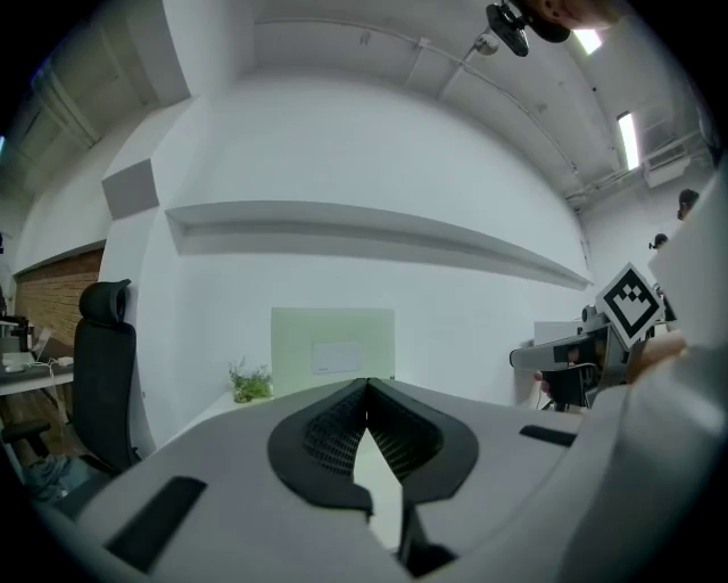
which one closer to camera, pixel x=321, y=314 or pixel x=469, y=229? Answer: Of pixel x=469, y=229 and pixel x=321, y=314, the one nearer the lens is pixel x=321, y=314.
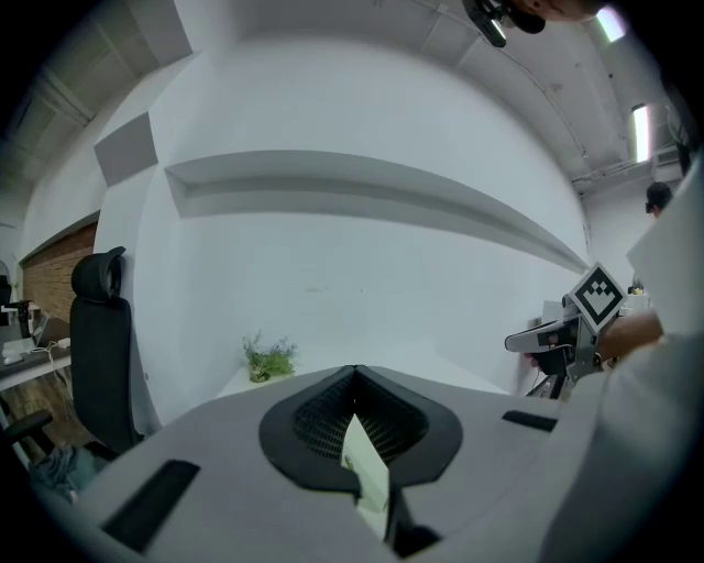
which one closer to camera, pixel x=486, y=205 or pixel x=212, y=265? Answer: Of pixel x=212, y=265 and pixel x=486, y=205, the one nearer the lens is pixel x=212, y=265.
